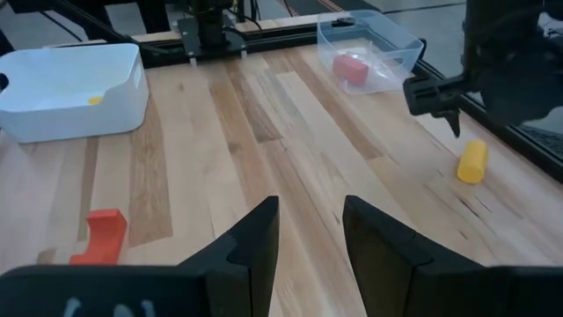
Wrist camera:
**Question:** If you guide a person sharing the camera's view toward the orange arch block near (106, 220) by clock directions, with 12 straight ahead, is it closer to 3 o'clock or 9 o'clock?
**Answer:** 9 o'clock

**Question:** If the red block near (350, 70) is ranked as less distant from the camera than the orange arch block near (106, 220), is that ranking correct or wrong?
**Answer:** Wrong

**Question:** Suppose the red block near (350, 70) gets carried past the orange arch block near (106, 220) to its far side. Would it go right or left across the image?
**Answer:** Left

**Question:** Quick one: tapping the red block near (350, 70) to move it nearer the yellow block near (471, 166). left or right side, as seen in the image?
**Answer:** Left

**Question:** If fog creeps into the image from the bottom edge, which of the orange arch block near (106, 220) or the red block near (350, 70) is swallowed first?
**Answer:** The orange arch block

